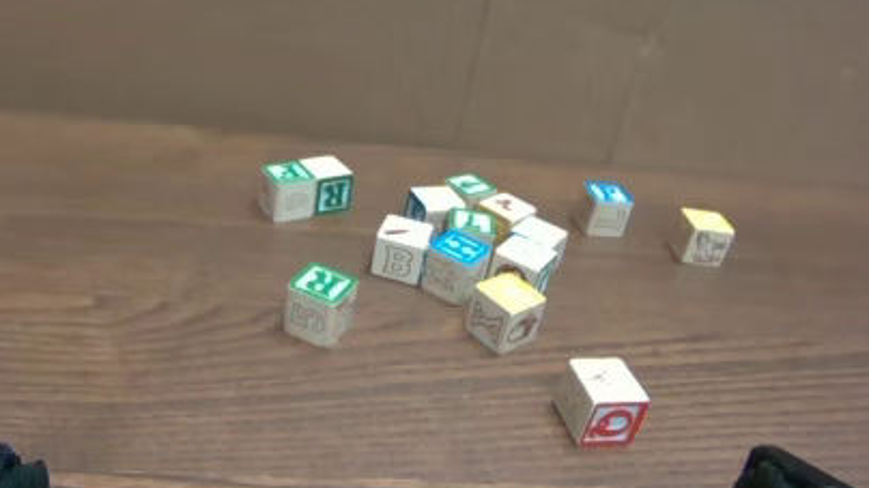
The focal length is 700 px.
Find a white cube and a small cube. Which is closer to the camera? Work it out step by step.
White cube: pixel (405, 235), depth ≈ 42.9 cm
Small cube: pixel (504, 314), depth ≈ 38.0 cm
Compare the depths: 38.0 < 42.9
Closer: small cube
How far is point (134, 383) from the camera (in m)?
0.336
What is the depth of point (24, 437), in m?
0.300
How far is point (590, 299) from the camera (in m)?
0.452
